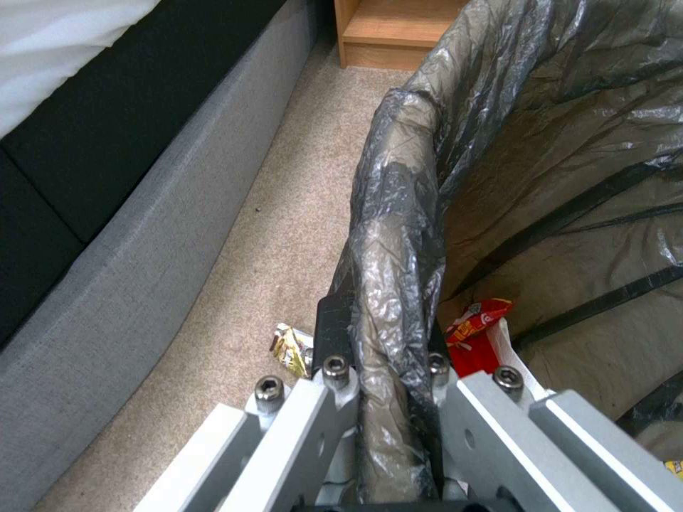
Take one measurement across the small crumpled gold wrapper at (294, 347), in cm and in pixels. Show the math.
Physical size ≈ 5.4 cm
Edge pixels: (286, 367), (301, 332)
Size in the image = √((301 − 286)² + (367 − 332)²) = 38 px
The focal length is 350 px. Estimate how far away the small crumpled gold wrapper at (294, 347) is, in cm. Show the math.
Distance = focal length × physical size / size in the image = 350 × 5.4 / 38 = 49.7 cm
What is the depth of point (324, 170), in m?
0.747
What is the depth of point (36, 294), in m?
0.415
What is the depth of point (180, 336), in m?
0.577
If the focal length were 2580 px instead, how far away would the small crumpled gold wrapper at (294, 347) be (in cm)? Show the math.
Distance = focal length × physical size / size in the image = 2580 × 5.4 / 38 = 366.6 cm
